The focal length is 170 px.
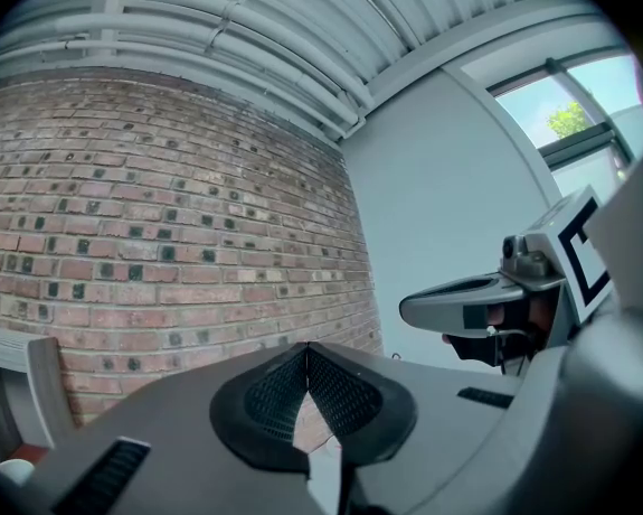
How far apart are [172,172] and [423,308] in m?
0.706

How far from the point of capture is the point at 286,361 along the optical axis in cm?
8.2

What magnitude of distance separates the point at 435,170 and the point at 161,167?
1297 mm

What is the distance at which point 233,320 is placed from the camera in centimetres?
43.9

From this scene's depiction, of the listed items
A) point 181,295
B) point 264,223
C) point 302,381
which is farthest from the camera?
point 264,223

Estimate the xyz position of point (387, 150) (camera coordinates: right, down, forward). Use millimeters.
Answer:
(481, -764, 1072)

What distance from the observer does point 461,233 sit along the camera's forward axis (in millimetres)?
749

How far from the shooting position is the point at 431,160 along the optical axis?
866 mm

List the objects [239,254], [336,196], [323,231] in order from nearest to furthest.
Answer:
[239,254] → [323,231] → [336,196]

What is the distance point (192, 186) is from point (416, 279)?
112.0 cm

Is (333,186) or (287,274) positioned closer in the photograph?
(287,274)

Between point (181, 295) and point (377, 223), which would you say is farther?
point (377, 223)

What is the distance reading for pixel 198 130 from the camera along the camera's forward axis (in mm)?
492

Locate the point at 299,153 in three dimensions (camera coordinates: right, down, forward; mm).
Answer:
(-123, -615, 907)

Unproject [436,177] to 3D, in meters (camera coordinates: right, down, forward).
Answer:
(0.674, -0.465, 0.843)

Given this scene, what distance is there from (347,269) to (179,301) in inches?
29.92

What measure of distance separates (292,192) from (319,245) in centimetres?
28.9

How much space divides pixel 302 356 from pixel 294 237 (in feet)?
2.077

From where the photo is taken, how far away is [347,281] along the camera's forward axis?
878mm

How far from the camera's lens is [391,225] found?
103.0 centimetres

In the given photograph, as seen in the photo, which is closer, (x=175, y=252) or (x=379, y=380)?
(x=379, y=380)

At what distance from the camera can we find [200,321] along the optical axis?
37.4cm

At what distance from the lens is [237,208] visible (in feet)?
1.793
